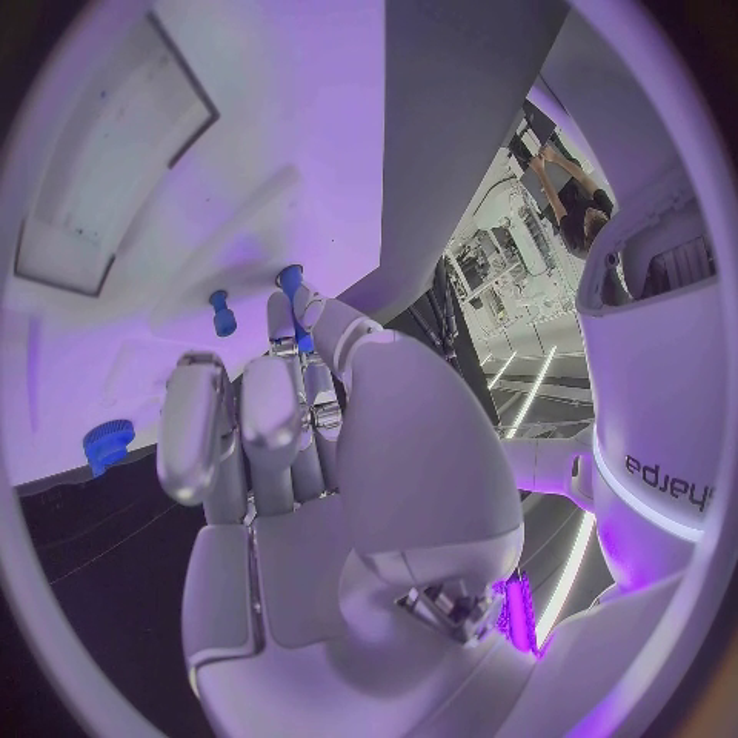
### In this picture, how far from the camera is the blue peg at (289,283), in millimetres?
Roughly 125 mm.

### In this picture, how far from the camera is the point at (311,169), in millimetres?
Roughly 83 mm.

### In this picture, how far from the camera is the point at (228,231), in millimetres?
Roughly 79 mm.

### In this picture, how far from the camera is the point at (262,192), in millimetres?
Roughly 76 mm.

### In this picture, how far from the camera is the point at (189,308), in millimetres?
Roughly 96 mm.

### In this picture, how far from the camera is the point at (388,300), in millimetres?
Roughly 421 mm.

